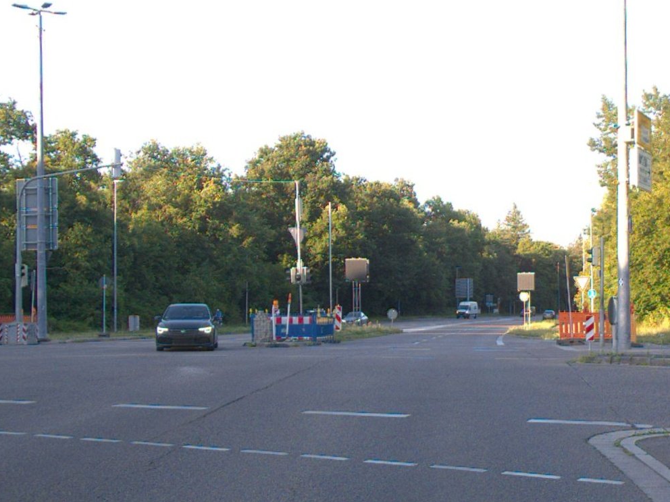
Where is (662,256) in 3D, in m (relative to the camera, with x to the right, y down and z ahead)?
(18.05, 0.22, 58.65)

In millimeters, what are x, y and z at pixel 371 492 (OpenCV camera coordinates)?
(284, 1791, 8429)

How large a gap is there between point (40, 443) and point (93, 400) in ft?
16.8

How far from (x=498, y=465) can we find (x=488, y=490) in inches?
49.3

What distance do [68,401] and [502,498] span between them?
10.0m

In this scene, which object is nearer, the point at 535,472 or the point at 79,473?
the point at 535,472

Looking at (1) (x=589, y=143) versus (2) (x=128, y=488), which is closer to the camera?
(2) (x=128, y=488)

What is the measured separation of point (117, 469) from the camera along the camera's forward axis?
32.2 ft

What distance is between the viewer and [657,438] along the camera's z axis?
1134 cm

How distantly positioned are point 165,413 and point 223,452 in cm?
390

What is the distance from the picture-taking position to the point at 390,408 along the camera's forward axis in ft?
47.7

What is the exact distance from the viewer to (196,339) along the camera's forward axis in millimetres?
34715

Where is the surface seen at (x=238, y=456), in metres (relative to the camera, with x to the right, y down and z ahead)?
(-0.92, 1.87, 10.50)

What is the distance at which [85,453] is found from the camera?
11.0 m

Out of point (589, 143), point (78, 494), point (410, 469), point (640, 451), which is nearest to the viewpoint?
point (78, 494)

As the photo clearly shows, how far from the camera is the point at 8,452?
433 inches

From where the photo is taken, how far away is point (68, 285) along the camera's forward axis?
269ft

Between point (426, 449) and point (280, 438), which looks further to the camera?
point (280, 438)

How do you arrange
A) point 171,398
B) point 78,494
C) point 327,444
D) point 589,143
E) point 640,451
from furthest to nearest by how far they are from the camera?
point 589,143 > point 171,398 > point 327,444 > point 640,451 > point 78,494

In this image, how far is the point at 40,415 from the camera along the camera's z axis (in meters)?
14.9

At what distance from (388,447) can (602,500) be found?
3.18 metres

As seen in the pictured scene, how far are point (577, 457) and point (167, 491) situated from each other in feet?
12.3

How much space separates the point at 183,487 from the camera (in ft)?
28.9
